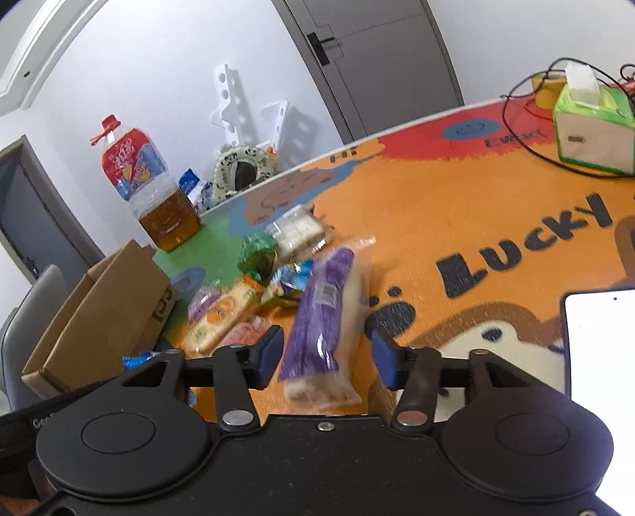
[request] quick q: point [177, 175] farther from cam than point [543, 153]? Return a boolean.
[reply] True
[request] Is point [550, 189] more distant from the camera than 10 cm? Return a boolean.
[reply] True
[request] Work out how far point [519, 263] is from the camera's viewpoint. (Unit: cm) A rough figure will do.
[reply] Approximately 17 cm.
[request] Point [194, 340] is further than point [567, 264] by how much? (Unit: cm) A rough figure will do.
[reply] Approximately 8 cm.
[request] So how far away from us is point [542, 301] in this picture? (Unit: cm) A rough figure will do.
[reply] Approximately 15 cm.
